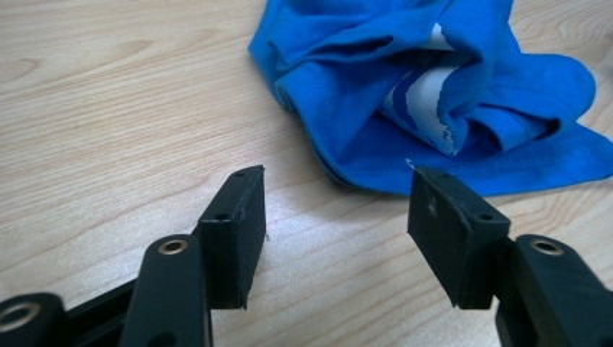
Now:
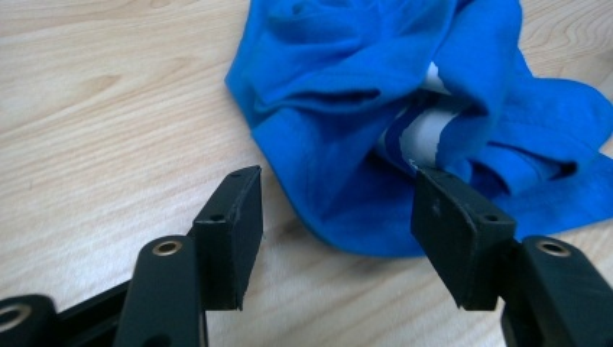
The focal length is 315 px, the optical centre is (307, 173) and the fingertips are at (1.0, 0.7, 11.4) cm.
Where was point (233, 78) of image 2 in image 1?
[256, 46]
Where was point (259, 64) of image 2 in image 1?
[282, 30]
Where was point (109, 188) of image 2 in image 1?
[145, 132]
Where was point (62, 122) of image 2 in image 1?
[102, 76]
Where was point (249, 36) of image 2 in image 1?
[270, 12]
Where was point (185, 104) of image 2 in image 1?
[211, 68]
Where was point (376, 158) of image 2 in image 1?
[383, 118]
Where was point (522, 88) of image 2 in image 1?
[513, 61]
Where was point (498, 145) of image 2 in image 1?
[491, 106]
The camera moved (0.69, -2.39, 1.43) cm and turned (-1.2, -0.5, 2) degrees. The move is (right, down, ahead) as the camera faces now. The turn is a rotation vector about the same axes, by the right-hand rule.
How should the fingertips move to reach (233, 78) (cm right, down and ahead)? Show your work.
Same point in image 1: (256, 46)
Lens distortion: small
With the camera's turn undone = (256, 46) rotated by (1.2, 0.5, -2) degrees = (254, 40)
Parallax in y = 40 - 78 = -38 px
Pixels from centre = 40 - 173 = -133 px
Depth = (focal length * move down - pixels from centre * move ahead) / parallax = (315 * (-2.39) - (-133) * 1.43) / (-38) = (-752.85 - (-190.19)) / (-38) = -562.66 / (-38) = 14.8 cm
Right of the camera = (x - centre x) * depth / focal length = (233 - 307) * 14.8 / 315 = -3.5 cm
Down from the camera = (y - centre y) * depth / focal length = (78 - 173) * 14.8 / 315 = -4.5 cm
From the fingertips = (right, down, depth) - fingertips = (-3.5, -4.5, 14.8) - (1.0, 0.7, 11.4) = (-4.5, -5.2, 3.4) cm
Between the fingers? no
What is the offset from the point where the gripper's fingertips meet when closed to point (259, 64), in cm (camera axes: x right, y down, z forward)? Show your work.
Same point in image 1: (282, 30)
Lens distortion: small
With the camera's turn undone = (282, 30) rotated by (1.2, 0.5, -2) degrees = (279, 23)
Parallax in y = 23 - 64 = -41 px
Pixels from centre = 23 - 173 = -150 px
Depth = (focal length * move down - pixels from centre * move ahead) / parallax = (315 * (-2.39) - (-150) * 1.43) / (-41) = (-752.85 - (-214.5)) / (-41) = -538.35 / (-41) = 13.1 cm
Right of the camera = (x - centre x) * depth / focal length = (259 - 307) * 13.1 / 315 = -2.0 cm
Down from the camera = (y - centre y) * depth / focal length = (64 - 173) * 13.1 / 315 = -4.5 cm
From the fingertips = (right, down, depth) - fingertips = (-2.0, -4.5, 13.1) - (1.0, 0.7, 11.4) = (-3.0, -5.2, 1.7) cm
Between the fingers? no
